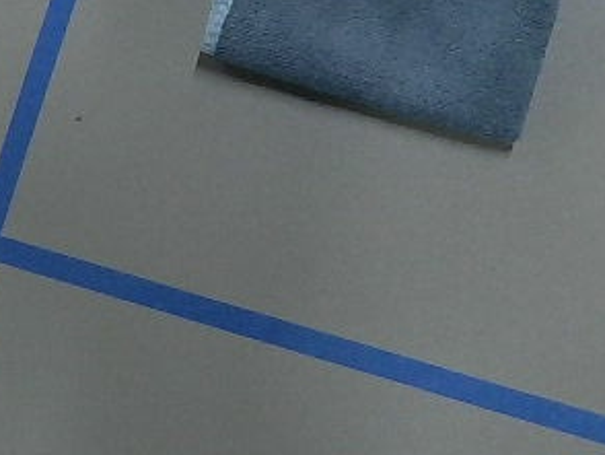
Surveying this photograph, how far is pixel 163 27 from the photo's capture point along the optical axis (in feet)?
1.19

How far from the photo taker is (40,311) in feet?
1.20

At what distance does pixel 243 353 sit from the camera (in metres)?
0.37

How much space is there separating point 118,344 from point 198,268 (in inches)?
1.65

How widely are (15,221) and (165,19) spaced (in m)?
0.10

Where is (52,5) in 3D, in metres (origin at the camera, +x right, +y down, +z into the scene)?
(-0.098, -0.087, 0.364)

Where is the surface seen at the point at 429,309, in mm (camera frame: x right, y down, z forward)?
(47, 31, 366)

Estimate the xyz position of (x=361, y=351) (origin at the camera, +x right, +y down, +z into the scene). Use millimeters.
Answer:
(22, 46, 366)

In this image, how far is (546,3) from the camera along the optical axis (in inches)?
13.55

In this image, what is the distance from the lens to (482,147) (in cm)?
36.5

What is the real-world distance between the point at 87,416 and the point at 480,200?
170 mm

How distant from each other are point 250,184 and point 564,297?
0.412 ft

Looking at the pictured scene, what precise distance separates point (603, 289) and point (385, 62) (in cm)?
11.8

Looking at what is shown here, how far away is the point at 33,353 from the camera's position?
367 mm

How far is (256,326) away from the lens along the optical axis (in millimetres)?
366

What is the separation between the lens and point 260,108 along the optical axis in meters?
0.36

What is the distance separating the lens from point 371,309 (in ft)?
1.20

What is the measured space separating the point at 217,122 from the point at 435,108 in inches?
3.28
